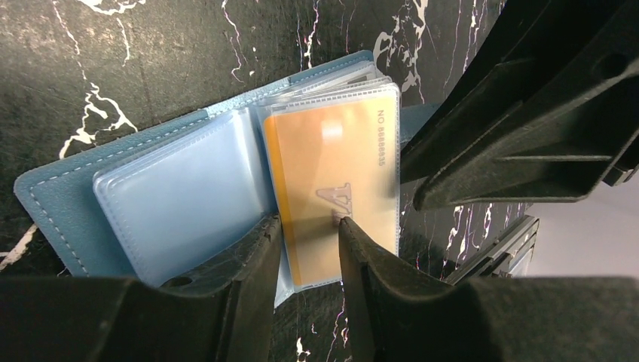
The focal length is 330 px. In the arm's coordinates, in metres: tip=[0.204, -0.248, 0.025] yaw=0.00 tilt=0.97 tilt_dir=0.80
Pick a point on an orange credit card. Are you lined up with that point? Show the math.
Orange credit card: pixel (331, 166)
Spot straight below the gripper: (308, 222)
Gap right in the picture ≈ 0.004 m
Gap up in the picture ≈ 0.027 m
Picture right, in the arm's axes = (cos(yaw), sin(yaw)) = (cos(0.00), sin(0.00)) = (1.000, 0.000)
Picture up, in the arm's axes = (-sin(yaw), cos(yaw)) = (0.000, 1.000)
Move = gap right × picture right + gap up × picture up = 0.004 × (1.000, 0.000) + 0.027 × (0.000, 1.000) = (0.004, 0.027) m
New position = tip + move = (0.204, -0.248) + (0.004, 0.027) = (0.208, -0.221) m
Distance to move = √(0.004² + 0.027²) = 0.027 m
Lined up (within 0.02 m)? 0.027 ≥ 0.02, so no
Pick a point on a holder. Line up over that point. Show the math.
Holder: pixel (53, 196)
Spot straight below the gripper: (308, 222)
Gap right in the picture ≈ -0.088 m
Gap up in the picture ≈ 0.028 m
Picture right, in the arm's axes = (cos(yaw), sin(yaw)) = (cos(0.00), sin(0.00)) = (1.000, 0.000)
Picture up, in the arm's axes = (-sin(yaw), cos(yaw)) = (0.000, 1.000)
Move = gap right × picture right + gap up × picture up = -0.088 × (1.000, 0.000) + 0.028 × (0.000, 1.000) = (-0.088, 0.028) m
New position = tip + move = (0.204, -0.248) + (-0.088, 0.028) = (0.116, -0.220) m
Distance to move = √((-0.088)² + 0.028²) = 0.092 m
Lined up already (within 0.02 m)? 0.092 ≥ 0.02, so no
